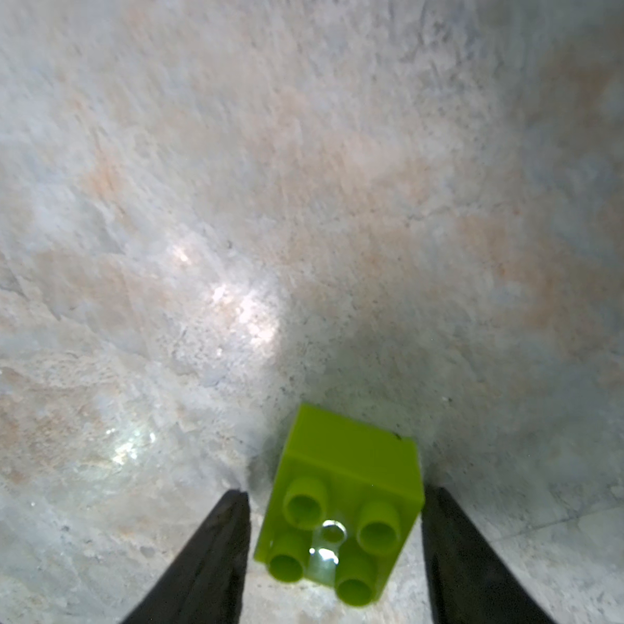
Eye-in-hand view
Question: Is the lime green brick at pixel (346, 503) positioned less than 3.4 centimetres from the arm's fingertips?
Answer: yes

